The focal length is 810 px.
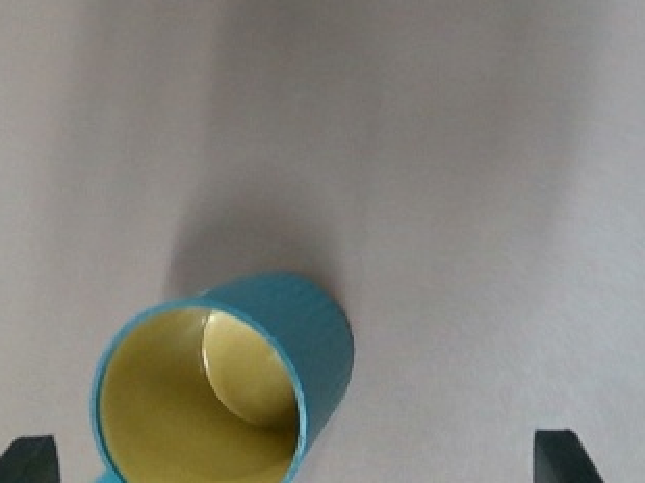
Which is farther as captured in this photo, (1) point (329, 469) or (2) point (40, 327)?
(2) point (40, 327)

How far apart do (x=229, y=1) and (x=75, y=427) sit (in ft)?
0.732

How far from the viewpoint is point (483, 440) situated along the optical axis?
368 mm

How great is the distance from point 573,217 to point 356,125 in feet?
0.344

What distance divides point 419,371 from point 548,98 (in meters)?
0.135

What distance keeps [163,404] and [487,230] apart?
0.517 ft

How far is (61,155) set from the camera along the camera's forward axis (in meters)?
0.403

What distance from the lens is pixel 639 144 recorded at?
1.117 feet

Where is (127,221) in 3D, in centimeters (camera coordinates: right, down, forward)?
(-9.5, -1.0, 39.8)

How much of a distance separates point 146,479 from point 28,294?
0.148 metres

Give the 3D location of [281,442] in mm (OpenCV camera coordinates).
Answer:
(-18, 88, 367)

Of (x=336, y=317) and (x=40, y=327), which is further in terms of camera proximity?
(x=40, y=327)

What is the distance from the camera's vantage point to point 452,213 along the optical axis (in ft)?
1.187

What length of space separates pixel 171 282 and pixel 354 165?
106 mm

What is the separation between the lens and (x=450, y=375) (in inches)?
14.53

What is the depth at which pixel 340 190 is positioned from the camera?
0.373m

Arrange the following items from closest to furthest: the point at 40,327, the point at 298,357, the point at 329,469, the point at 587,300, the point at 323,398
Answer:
the point at 298,357 < the point at 323,398 < the point at 587,300 < the point at 329,469 < the point at 40,327

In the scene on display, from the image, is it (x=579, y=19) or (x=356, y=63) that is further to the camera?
(x=356, y=63)

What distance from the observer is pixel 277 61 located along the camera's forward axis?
14.70 inches

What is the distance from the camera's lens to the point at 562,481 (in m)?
0.131

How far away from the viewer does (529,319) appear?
35.9cm

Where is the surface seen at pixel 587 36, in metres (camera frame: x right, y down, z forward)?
(0.116, -0.089, 0.341)

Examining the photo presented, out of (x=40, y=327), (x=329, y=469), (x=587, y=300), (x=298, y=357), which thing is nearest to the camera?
(x=298, y=357)
